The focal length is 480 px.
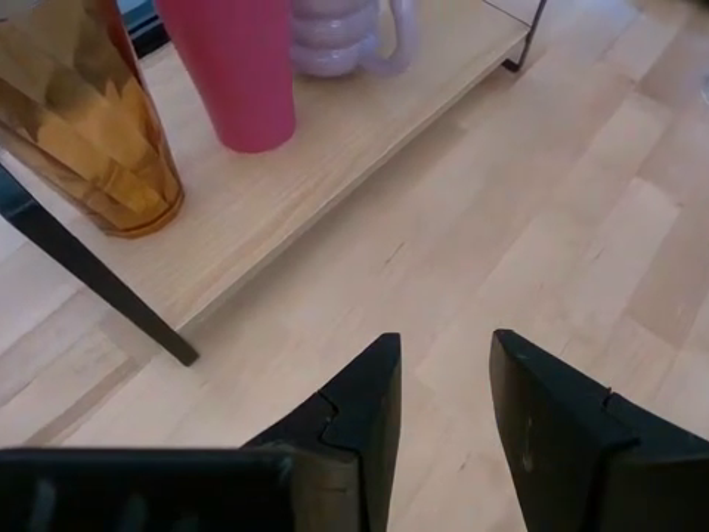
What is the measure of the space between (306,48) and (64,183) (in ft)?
0.614

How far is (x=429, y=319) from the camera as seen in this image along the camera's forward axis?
344mm

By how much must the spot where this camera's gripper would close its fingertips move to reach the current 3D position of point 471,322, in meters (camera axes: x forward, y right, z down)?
(0.234, 0.067, 0.021)

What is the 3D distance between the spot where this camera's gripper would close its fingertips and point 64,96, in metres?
0.202

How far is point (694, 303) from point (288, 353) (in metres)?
0.311

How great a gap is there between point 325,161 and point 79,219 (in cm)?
16.9

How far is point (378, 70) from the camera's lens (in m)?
0.366

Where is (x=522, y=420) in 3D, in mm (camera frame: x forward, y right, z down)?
(78, 28, 26)

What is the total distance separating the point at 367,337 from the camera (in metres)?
0.338

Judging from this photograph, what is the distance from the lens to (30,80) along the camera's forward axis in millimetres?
201

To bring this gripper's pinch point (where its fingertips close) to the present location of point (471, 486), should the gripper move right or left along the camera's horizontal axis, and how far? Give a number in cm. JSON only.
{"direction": "right", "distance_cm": 5.5}

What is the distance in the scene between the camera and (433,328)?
1.118 feet

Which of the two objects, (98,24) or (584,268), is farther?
(584,268)

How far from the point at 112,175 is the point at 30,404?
166 millimetres

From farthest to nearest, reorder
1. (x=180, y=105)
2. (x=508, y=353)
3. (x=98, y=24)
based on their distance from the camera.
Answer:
1. (x=180, y=105)
2. (x=98, y=24)
3. (x=508, y=353)

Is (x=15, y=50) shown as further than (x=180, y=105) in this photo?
No

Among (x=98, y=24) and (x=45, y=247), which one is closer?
(x=45, y=247)

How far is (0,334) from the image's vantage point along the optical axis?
0.340m

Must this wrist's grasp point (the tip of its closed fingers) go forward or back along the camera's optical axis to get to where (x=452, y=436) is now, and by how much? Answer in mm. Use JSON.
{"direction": "forward", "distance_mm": 197}

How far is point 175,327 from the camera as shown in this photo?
0.294 m

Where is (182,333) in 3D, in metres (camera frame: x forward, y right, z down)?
(0.298, -0.104, 0.041)

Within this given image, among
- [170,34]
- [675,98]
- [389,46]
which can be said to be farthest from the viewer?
[675,98]

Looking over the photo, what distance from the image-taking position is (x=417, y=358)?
1.085 feet

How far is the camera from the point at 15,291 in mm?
355

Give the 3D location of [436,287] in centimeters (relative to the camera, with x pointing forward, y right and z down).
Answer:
(35.6, 6.2, 1.6)

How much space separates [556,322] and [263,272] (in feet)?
0.722

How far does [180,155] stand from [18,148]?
129 mm
